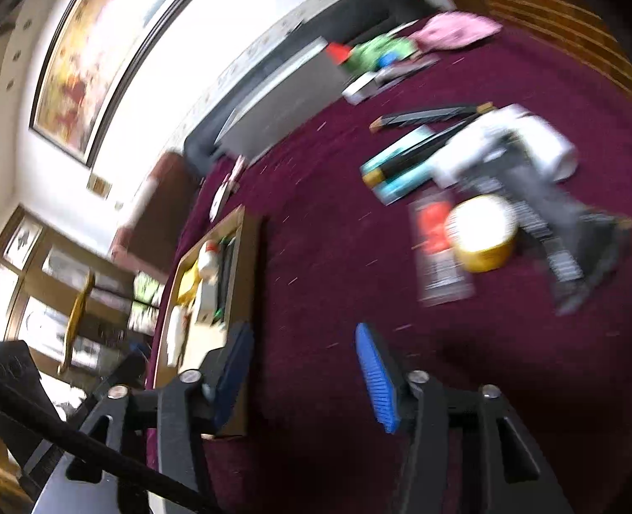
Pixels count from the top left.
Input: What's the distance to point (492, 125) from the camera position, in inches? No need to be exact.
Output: Its depth is about 6 in.
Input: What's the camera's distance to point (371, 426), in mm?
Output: Its depth is about 145 mm.
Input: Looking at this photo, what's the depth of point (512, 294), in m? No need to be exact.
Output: Its depth is about 0.13 m.
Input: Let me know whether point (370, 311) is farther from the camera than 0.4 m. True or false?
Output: false
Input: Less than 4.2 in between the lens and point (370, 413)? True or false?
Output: false
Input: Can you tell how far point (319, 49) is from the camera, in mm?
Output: I'd estimate 326 mm.
